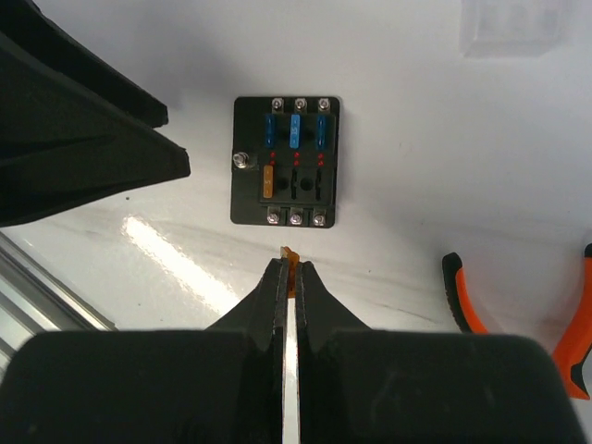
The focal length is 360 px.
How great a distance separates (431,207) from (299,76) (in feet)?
0.398

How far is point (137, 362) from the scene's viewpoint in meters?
0.031

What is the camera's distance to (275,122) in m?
0.219

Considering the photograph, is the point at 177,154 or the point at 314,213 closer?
the point at 177,154

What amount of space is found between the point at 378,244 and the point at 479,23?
15.0cm

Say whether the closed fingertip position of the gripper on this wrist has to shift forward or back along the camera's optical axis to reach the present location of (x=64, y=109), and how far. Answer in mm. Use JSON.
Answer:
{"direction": "back", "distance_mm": 20}

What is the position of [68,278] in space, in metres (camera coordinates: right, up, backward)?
(-0.174, -0.041, -0.272)

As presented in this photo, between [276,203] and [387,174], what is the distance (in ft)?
0.243

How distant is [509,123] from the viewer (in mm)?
223

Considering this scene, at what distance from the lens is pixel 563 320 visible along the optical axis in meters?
0.225

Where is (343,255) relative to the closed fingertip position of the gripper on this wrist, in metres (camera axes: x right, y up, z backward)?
(0.035, -0.003, -0.093)

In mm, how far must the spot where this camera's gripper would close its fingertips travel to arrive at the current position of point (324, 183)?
87

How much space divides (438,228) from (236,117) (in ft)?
0.494

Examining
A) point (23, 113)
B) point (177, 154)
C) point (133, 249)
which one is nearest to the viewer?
point (23, 113)

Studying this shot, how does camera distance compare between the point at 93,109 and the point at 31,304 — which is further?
the point at 31,304

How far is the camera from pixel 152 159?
154mm

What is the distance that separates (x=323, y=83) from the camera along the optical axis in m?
0.237

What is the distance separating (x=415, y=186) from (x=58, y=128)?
192mm

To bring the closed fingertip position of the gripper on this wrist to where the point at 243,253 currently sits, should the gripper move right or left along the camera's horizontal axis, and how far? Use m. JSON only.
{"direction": "left", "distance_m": 0.032}

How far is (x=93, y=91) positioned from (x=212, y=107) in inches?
2.86

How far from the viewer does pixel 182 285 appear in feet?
0.847

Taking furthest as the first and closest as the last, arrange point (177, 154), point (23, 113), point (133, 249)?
point (133, 249)
point (177, 154)
point (23, 113)

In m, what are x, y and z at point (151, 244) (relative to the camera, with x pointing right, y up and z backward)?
(-0.106, -0.014, -0.260)

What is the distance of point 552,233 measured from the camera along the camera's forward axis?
0.223 meters

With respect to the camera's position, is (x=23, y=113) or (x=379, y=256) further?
(x=379, y=256)

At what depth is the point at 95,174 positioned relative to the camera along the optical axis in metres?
0.145

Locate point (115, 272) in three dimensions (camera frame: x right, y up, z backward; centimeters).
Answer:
(-13.5, -3.5, -26.6)
